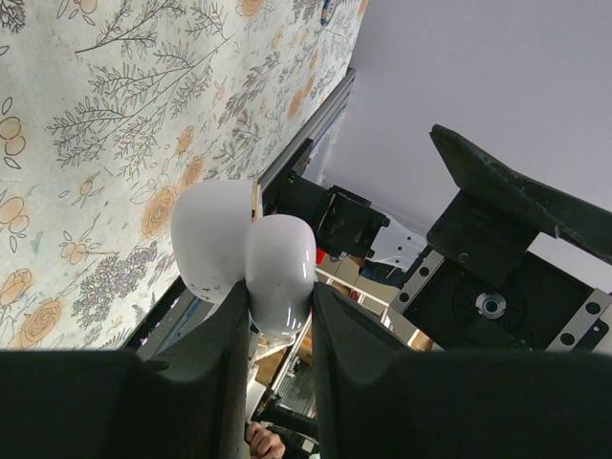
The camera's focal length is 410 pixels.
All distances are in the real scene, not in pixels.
Please determine how far apart point [592, 193] and point [445, 323] are.
26.0 inches

Find the distance between point [358, 359] and the camera.
3.1 inches

Checking: how far is point [445, 323] from my camera right now?
9.4 inches

Would you say point [568, 108] or point [448, 334] is farther from the camera?
Point [568, 108]

I'd like the distance from the camera to point [592, 193].
28.9 inches

Which is nearer to us in this shot, point [134, 172] or point [19, 51]?
Point [19, 51]

